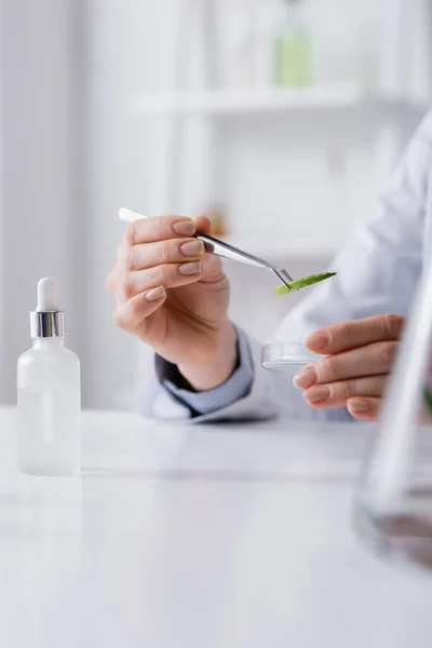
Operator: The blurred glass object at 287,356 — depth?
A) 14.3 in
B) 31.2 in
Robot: B) 31.2 in
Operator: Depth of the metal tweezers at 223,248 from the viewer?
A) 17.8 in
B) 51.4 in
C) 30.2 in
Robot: C) 30.2 in
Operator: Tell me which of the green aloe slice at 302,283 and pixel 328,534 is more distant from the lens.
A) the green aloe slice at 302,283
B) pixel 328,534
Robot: A) the green aloe slice at 302,283
